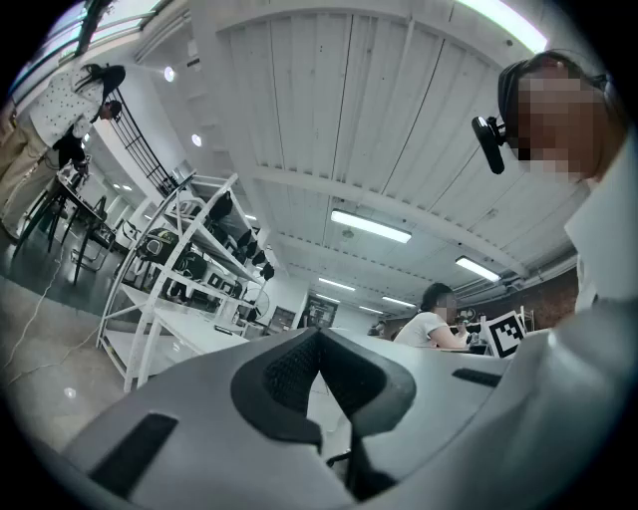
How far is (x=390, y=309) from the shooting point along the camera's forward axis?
5460mm

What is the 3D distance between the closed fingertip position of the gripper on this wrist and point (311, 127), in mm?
1986

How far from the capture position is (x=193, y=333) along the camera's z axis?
2.337ft

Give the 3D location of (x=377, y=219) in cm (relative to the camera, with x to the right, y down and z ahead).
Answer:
(99.5, -58.5, 236.3)

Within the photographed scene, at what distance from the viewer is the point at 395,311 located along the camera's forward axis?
544.4 centimetres

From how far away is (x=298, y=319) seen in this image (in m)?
5.301

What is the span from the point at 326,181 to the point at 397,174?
3.060ft

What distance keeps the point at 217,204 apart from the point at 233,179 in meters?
0.304

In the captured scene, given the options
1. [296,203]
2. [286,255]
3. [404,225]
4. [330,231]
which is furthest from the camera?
[286,255]

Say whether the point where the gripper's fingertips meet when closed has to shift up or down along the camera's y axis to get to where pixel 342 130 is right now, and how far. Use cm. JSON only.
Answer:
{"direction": "up", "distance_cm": 140.3}

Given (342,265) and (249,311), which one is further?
(342,265)

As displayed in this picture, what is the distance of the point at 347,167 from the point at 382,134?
1.953 feet

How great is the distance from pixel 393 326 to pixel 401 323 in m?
0.347

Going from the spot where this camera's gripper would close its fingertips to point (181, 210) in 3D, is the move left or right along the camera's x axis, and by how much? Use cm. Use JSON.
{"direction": "left", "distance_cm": 117.0}

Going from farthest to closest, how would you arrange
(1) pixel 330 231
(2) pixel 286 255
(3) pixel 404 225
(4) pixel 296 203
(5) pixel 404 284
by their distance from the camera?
(2) pixel 286 255, (5) pixel 404 284, (1) pixel 330 231, (4) pixel 296 203, (3) pixel 404 225

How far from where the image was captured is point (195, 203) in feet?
3.517

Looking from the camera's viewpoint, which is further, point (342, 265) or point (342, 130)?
point (342, 265)

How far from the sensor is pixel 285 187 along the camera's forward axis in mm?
2382

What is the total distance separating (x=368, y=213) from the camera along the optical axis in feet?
7.612

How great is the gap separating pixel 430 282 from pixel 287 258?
14.571 feet

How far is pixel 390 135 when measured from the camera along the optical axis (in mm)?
1230

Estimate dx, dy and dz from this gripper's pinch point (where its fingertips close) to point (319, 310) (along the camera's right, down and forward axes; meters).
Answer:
(0.078, 2.059, 5.411)

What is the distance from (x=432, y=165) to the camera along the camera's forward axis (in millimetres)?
1309

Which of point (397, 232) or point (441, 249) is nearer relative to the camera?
point (397, 232)

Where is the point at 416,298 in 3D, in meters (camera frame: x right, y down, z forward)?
(3.469, 1.530, 4.628)

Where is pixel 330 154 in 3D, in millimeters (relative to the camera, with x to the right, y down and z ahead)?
(164, -1242, 1663)

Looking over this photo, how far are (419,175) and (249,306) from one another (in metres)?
3.093
